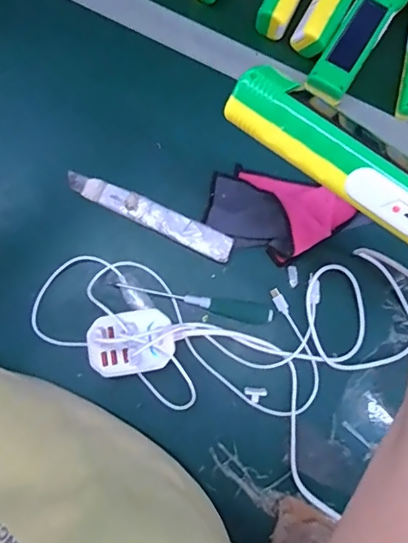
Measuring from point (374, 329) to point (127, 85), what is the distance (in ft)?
1.139

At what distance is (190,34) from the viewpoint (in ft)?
1.648

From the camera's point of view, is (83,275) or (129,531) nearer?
(129,531)

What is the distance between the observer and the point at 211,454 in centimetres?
44.0

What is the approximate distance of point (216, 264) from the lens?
0.462m

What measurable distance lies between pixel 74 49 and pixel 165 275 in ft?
0.795

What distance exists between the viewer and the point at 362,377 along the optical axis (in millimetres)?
447

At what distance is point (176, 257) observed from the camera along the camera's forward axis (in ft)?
1.534

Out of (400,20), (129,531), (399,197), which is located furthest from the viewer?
(400,20)

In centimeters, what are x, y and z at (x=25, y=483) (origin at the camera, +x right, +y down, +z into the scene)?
(-9.5, 11.3, 27.0)

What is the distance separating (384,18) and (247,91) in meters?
0.334

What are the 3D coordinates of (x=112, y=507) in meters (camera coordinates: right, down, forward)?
(-0.053, 0.135, 0.292)

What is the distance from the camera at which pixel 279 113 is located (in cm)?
24.0

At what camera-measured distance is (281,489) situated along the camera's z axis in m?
0.436

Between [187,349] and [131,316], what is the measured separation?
0.203 ft

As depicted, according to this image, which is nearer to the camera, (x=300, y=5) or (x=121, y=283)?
(x=121, y=283)

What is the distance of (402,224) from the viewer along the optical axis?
236 mm

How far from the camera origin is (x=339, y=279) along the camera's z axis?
1.502 feet

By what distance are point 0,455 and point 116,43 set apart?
0.397 metres

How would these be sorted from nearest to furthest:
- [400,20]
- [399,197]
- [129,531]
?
1. [399,197]
2. [129,531]
3. [400,20]

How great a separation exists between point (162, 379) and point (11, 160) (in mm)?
255

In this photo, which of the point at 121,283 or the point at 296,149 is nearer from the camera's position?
the point at 296,149

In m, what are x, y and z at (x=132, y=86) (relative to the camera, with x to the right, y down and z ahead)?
(-0.074, -0.193, 0.480)
